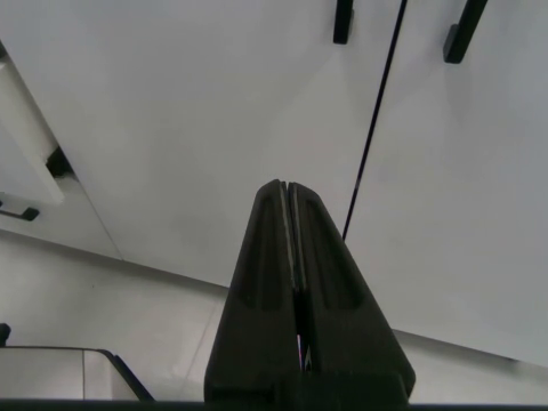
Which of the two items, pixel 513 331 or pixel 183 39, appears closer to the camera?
pixel 183 39

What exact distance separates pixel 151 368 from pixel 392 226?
1.688 feet

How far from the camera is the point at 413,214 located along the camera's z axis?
44.8 cm

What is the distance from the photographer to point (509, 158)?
36.2cm

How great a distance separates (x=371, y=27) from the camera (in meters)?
0.301

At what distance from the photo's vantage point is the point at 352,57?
322mm

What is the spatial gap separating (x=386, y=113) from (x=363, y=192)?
11.0cm

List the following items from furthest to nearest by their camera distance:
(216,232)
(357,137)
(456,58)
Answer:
(216,232)
(357,137)
(456,58)

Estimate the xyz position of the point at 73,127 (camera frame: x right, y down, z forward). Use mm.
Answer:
(-252, -99, 461)

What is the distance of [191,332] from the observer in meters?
0.730

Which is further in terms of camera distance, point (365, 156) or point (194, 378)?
point (194, 378)

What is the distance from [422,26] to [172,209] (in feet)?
1.295

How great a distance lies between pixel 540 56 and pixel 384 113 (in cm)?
12.2

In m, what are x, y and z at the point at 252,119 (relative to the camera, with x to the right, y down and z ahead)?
(-0.022, -0.090, 0.393)

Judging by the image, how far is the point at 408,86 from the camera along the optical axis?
0.331 meters

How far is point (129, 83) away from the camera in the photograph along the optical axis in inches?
15.42

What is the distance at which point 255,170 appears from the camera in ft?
1.478

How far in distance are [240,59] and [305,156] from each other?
0.128 metres

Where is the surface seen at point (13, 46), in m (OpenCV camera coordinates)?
(-0.279, -0.171, 0.387)

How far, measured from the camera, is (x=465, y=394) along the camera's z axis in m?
0.679

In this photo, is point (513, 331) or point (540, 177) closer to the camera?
point (540, 177)

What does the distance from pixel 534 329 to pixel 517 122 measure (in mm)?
392

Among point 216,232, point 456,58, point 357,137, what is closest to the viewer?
point 456,58
